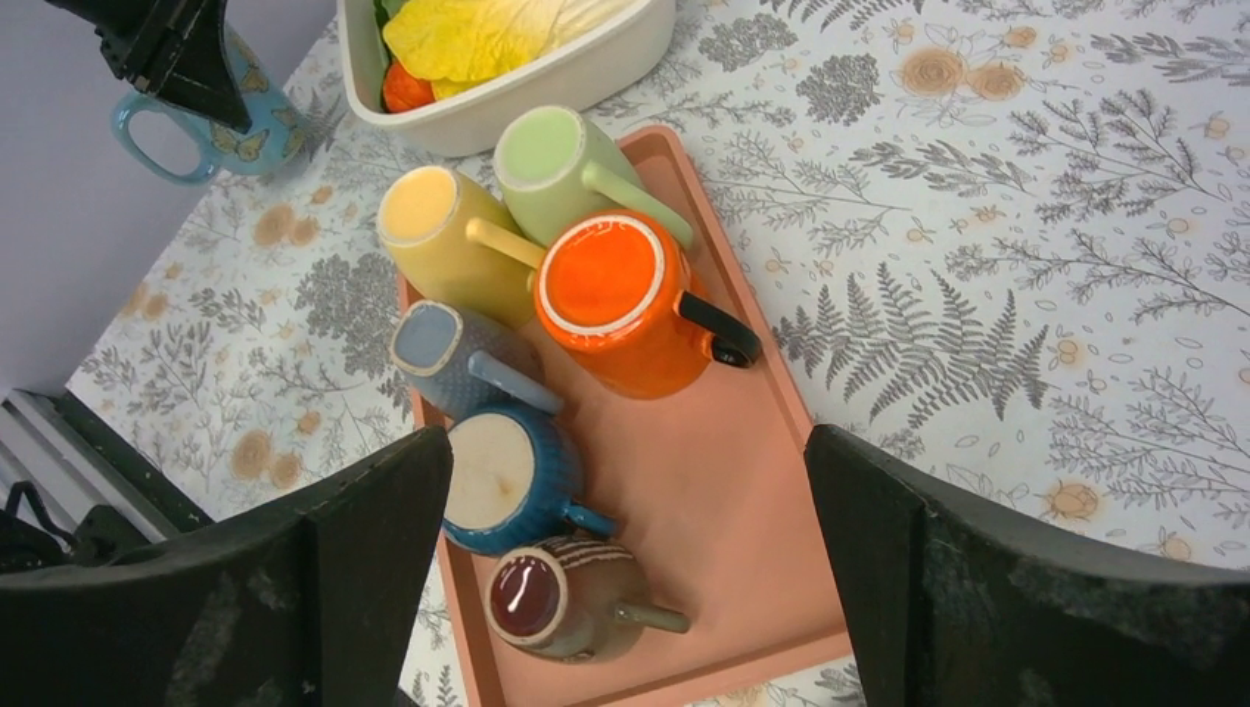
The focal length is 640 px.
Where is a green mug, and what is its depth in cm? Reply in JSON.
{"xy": [566, 173], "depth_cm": 34.3}
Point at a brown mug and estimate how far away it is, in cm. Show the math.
Pixel: (571, 610)
Opposite edges: (587, 538), (587, 660)
Span in the image = 660 - 538 = 122 px
Physical span ≈ 5.7 cm
Distance from the camera = focal length * physical span / span in the image = 640 * 5.7 / 122 = 29.9 cm
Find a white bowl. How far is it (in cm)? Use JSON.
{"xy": [596, 65], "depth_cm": 45.9}
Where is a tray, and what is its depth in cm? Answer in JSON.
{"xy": [705, 494], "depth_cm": 36.5}
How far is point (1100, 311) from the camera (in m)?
0.35
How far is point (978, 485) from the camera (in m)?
0.34
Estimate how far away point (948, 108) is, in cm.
41.9
